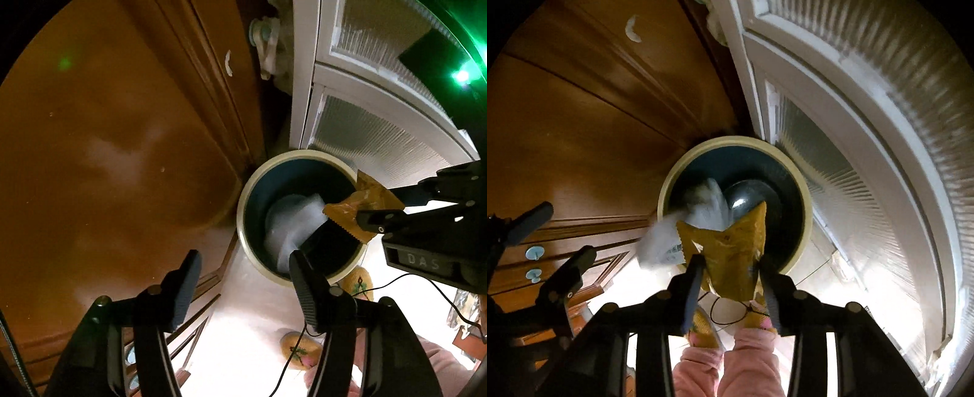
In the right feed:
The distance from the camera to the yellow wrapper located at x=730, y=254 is 11.7 cm.
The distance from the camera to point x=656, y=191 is 32.9 cm.
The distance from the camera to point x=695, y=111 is 21.8 cm.
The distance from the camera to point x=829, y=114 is 9.3 cm.
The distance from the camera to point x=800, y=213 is 28.4 cm.
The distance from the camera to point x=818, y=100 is 9.2 cm.
